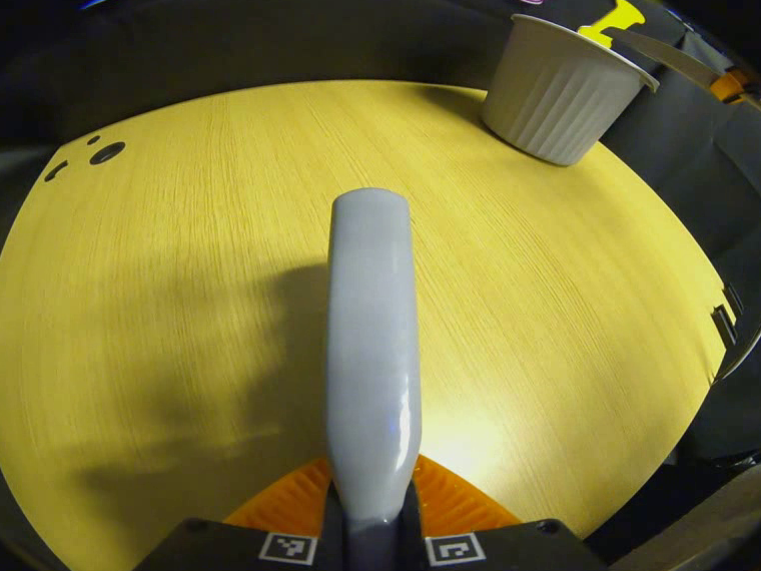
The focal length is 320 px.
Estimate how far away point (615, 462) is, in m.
0.164
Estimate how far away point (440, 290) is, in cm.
20.0
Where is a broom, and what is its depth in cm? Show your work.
Pixel: (372, 346)
Endpoints: (326, 427), (420, 427)
Span in pixels = 420 - 326 = 94 px
Actual span ≈ 3.0 cm
Depth = focal length × actual span / span in pixels = 320 × 3.0 / 94 = 10.2 cm
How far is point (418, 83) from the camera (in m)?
0.334
